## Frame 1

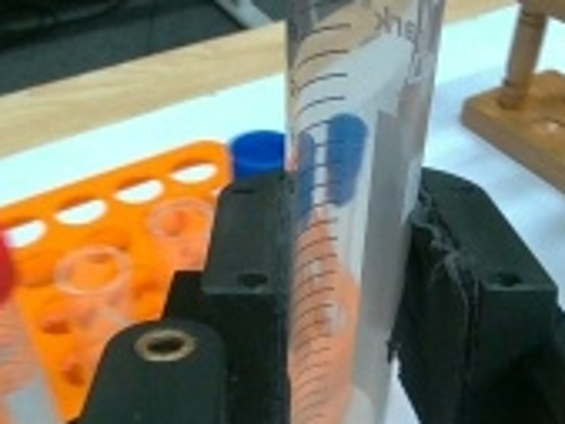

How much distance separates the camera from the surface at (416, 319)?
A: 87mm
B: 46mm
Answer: A: 87mm
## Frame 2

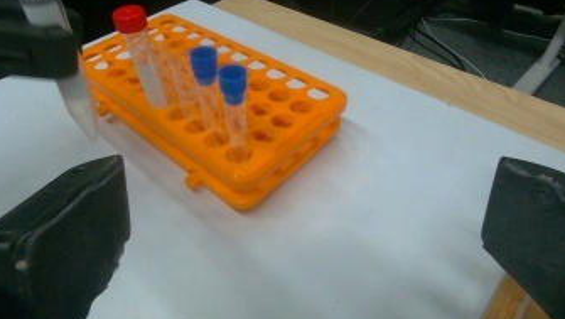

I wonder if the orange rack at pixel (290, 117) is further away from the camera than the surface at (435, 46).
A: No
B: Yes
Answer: A: No
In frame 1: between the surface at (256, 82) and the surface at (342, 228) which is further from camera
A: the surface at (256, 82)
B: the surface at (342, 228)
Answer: A: the surface at (256, 82)
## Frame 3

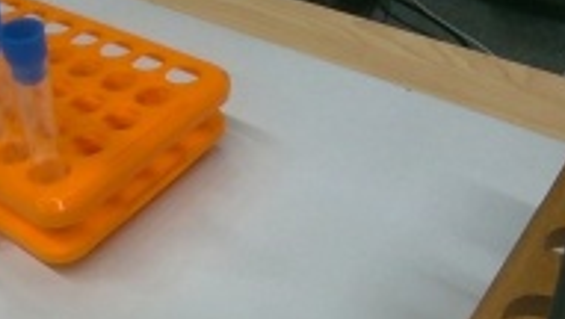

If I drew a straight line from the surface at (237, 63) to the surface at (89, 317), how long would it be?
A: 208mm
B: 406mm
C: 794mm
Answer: A: 208mm
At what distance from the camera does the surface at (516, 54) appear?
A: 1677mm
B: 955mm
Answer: A: 1677mm
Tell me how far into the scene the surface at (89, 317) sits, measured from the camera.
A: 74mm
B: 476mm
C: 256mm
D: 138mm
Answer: C: 256mm
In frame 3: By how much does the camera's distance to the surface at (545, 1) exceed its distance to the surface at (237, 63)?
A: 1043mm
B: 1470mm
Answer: B: 1470mm
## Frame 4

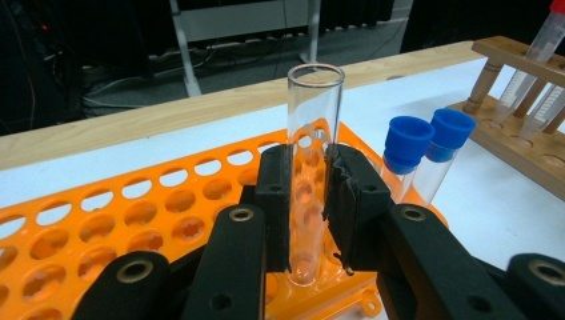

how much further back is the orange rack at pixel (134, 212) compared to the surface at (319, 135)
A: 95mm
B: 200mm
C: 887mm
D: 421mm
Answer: A: 95mm
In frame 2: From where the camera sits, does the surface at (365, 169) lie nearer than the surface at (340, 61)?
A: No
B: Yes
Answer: B: Yes
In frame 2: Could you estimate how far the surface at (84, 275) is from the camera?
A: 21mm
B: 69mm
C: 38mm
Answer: B: 69mm
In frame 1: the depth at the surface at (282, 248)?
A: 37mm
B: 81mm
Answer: B: 81mm
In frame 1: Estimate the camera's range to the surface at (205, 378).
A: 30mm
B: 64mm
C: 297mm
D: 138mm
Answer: B: 64mm
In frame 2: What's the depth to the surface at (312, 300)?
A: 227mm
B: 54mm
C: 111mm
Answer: A: 227mm
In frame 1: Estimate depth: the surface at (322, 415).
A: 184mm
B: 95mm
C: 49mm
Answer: B: 95mm
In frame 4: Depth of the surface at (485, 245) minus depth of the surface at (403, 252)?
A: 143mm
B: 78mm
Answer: A: 143mm
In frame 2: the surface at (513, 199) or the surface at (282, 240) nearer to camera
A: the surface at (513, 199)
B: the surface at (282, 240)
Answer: A: the surface at (513, 199)
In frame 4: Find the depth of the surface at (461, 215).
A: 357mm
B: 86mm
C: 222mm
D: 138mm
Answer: C: 222mm
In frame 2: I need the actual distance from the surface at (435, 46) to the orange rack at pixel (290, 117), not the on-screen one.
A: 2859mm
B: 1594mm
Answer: B: 1594mm
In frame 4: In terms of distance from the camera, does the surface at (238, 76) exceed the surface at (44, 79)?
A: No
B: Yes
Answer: B: Yes
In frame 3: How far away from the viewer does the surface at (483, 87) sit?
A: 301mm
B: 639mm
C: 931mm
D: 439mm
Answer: D: 439mm
